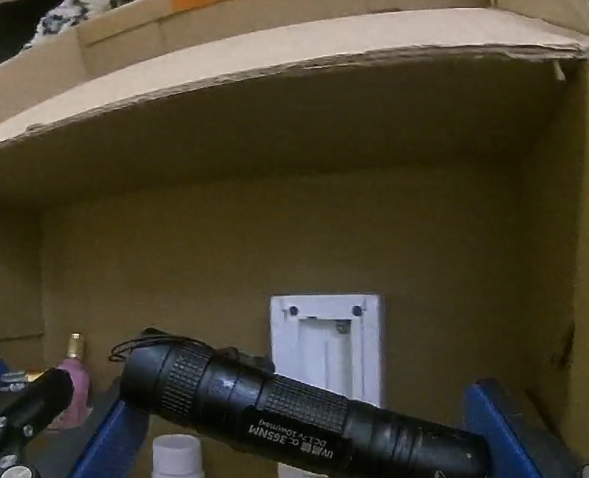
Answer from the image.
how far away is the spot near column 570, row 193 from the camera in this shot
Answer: 10.1 centimeters, roughly.
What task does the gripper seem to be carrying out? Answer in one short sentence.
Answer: It seems to be picking up or putting down a black flashlight at a cardboard box.
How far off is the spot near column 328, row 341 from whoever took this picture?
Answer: It's about 18.1 centimeters away.
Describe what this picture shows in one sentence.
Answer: A black flashlight is held between blue-padded gripper fingers in front of an open cardboard box, with a white plastic object, a white-capped item and a small pink bottle nearby.
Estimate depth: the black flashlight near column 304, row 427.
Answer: Around 9.4 centimeters.
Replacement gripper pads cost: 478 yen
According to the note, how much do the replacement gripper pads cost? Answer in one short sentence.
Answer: The replacement gripper pads cost 478 yen.
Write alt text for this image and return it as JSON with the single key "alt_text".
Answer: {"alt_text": "Gripper with blue pads holding a black flashlight by a cardboard box"}
